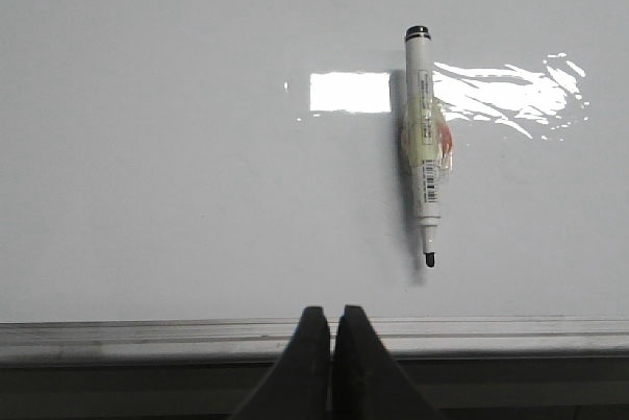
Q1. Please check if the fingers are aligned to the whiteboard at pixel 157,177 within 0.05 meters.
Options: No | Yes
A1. No

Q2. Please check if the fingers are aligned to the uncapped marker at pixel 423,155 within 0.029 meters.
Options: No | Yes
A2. No

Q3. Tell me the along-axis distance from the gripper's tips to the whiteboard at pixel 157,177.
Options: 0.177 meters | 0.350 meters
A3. 0.177 meters

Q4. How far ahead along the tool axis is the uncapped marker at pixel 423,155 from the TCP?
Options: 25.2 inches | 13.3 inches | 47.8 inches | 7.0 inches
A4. 7.0 inches

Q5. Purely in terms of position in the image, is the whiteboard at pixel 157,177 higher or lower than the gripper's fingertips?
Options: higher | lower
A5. higher

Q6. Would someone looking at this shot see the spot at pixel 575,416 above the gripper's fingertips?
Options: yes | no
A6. no

